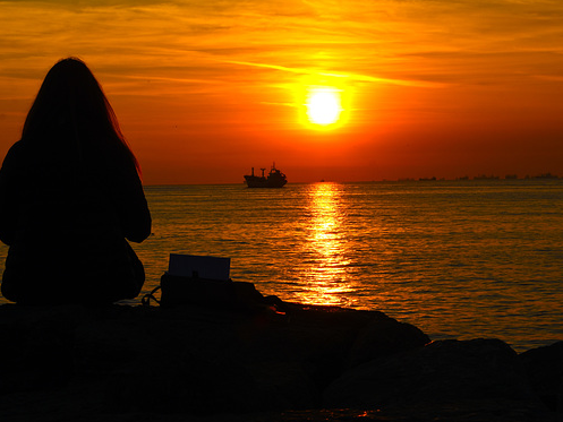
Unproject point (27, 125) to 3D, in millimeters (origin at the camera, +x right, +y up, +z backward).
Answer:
(-1839, 624, -5125)

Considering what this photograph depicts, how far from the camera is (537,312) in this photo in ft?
59.9

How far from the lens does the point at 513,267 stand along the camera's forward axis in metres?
28.4

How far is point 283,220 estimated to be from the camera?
70628mm

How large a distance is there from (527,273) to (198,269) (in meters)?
23.2

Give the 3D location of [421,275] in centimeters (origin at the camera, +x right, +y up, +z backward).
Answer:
(517, -238, -2607)

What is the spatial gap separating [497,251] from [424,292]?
49.3 ft

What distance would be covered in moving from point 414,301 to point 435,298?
0.93 m

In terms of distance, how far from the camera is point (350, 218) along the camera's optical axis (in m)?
75.5

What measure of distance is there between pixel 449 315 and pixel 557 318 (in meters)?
2.63

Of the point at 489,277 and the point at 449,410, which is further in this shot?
the point at 489,277

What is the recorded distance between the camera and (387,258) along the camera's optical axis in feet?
108

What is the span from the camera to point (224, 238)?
150 ft

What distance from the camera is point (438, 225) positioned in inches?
2261

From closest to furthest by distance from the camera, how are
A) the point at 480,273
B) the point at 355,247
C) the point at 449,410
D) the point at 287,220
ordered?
1. the point at 449,410
2. the point at 480,273
3. the point at 355,247
4. the point at 287,220

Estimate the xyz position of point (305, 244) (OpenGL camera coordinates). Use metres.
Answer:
(1.38, -1.97, -41.04)

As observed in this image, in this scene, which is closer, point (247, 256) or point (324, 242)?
point (247, 256)

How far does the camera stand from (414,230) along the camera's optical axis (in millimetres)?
52949

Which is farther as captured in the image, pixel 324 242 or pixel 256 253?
pixel 324 242

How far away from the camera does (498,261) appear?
1205 inches

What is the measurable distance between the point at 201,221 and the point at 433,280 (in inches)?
1762

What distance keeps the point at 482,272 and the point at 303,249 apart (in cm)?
1274

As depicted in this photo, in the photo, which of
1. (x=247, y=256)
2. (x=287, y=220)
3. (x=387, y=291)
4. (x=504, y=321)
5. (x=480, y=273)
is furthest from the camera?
(x=287, y=220)
